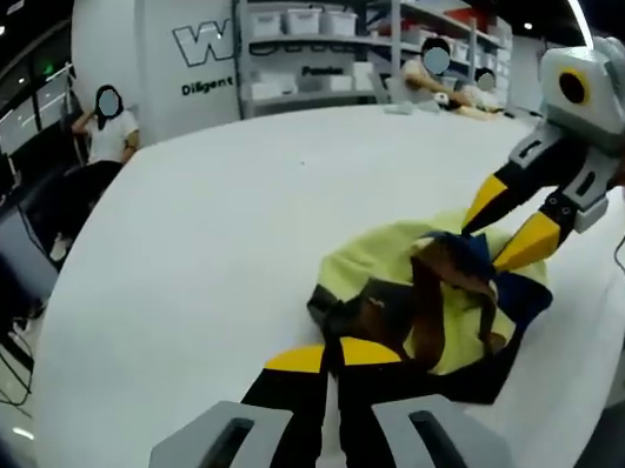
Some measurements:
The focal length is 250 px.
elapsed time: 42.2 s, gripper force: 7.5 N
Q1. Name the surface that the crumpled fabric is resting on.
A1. A white tabletop.

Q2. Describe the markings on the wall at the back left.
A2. The pale wall has dark lettering, including a large W and the word "Diligent".

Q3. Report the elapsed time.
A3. The elapsed time is 42.2 s.

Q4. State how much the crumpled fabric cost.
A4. Can't tell from the photo.

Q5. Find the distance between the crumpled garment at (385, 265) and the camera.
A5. 0.236 meters

